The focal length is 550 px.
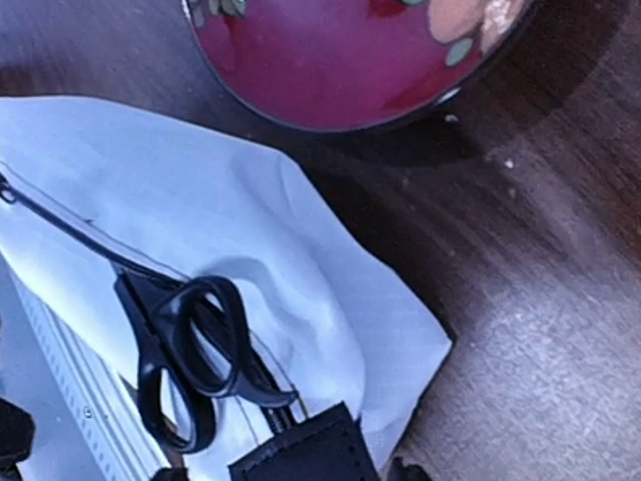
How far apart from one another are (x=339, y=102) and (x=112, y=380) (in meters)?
0.28

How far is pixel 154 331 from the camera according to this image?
0.14m

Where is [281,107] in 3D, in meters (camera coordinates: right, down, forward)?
(-0.012, -0.042, 0.168)

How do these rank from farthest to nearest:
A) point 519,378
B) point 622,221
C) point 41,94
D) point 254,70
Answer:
point 41,94 > point 254,70 > point 519,378 > point 622,221

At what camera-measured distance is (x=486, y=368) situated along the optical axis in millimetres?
156

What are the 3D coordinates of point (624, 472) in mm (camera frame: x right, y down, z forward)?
(85, 66, 129)

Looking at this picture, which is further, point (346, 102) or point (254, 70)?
point (254, 70)

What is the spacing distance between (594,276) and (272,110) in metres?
0.11

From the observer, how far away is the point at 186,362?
0.429ft

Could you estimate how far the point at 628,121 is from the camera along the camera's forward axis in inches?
4.56

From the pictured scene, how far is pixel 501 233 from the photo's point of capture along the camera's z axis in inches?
5.75

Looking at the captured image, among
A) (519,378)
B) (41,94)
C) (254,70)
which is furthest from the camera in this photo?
(41,94)

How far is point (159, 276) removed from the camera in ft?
0.45

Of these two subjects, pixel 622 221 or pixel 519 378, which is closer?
pixel 622 221

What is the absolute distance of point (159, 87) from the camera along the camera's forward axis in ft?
0.82

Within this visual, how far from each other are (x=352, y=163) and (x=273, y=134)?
0.127 ft

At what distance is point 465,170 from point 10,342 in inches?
23.12

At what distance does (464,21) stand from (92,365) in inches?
13.85

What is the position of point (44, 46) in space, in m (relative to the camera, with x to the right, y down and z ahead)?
(-0.203, -0.142, 0.351)

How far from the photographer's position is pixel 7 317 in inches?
21.48

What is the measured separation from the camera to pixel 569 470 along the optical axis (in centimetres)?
14.1

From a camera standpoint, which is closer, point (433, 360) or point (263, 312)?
point (263, 312)
